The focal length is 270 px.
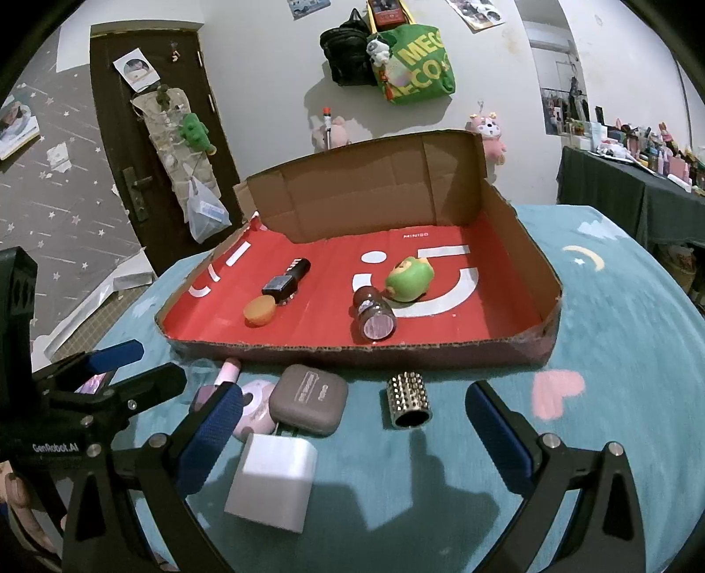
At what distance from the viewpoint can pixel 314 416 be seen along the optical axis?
0.15 metres

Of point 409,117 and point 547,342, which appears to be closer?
point 547,342

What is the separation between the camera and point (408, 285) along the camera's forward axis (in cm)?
23.1

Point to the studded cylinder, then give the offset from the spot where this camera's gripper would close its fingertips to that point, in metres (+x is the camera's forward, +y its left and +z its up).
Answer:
[407,399], offset (0.021, -0.031, -0.019)

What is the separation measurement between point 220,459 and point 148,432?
107 mm

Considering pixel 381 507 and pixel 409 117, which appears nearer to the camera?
pixel 381 507

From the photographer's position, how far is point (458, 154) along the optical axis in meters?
0.29

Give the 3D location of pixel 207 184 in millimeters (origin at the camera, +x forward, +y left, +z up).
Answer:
(1157, 762, 636)

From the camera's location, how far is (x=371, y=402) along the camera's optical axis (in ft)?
0.59

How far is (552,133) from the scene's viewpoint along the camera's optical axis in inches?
33.35

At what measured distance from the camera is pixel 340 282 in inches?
12.08

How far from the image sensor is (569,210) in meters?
0.35

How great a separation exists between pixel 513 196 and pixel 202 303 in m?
1.43

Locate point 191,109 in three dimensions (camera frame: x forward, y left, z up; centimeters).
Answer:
(97.5, 88.0, 107.1)

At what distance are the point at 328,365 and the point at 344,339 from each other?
40 millimetres

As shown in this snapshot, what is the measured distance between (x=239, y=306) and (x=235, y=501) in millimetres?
241

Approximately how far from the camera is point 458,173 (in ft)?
1.02
